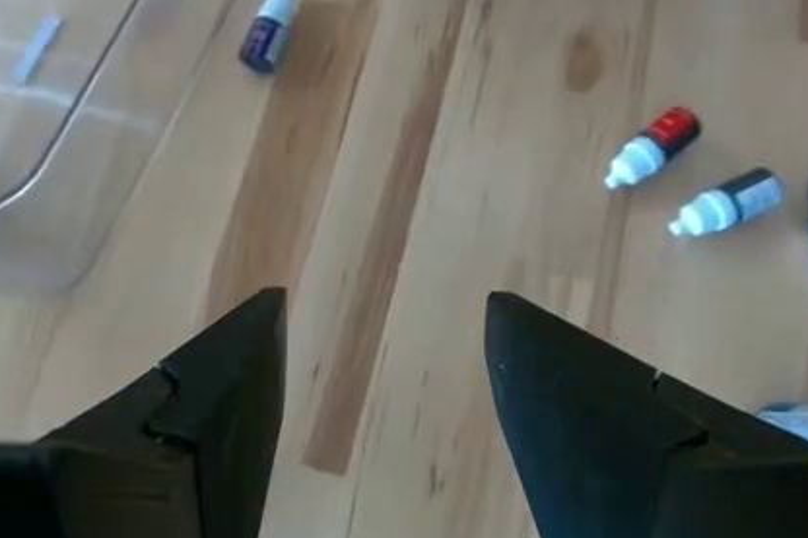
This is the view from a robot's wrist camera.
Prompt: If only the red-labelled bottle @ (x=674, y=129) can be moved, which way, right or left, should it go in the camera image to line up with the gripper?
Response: Left.

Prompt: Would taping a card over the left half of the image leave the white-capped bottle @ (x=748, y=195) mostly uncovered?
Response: Yes.

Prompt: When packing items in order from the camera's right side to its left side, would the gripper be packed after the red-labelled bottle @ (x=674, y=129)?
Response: Yes.

